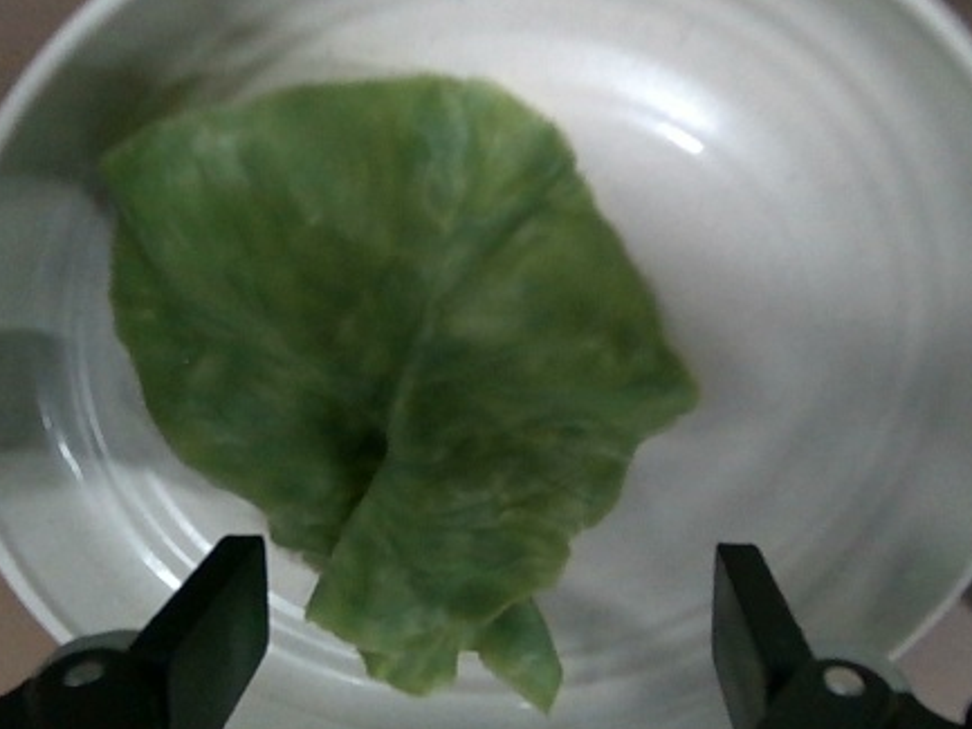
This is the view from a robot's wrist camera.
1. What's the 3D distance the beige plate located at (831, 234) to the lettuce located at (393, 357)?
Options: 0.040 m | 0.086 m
0.086 m
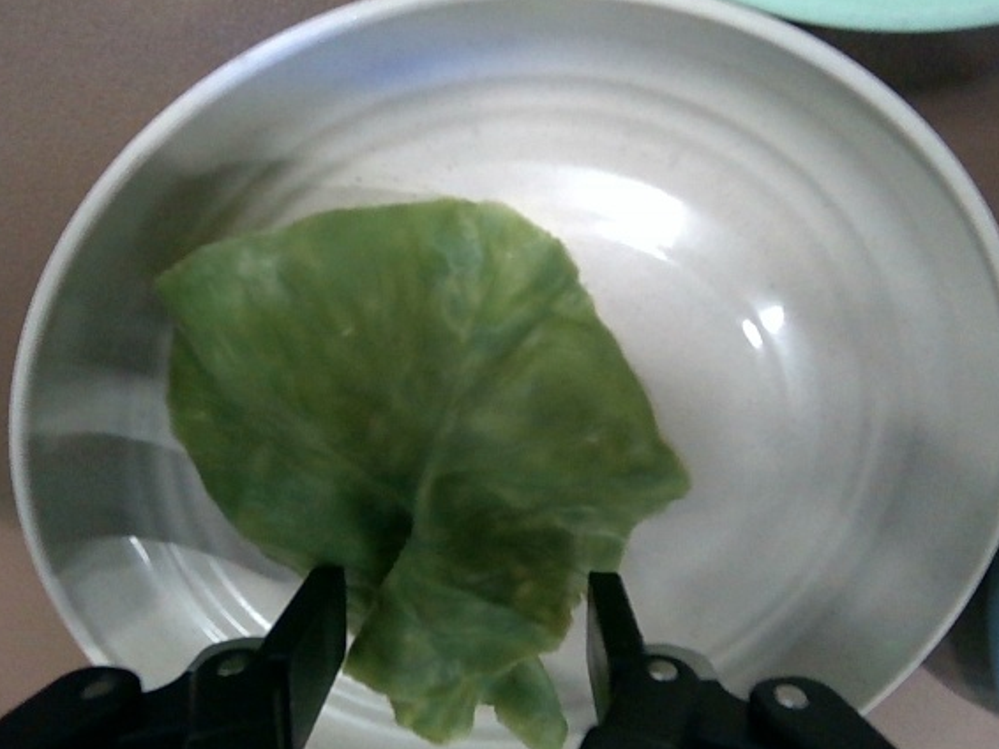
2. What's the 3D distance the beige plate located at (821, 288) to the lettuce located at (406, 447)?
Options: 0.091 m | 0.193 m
0.091 m
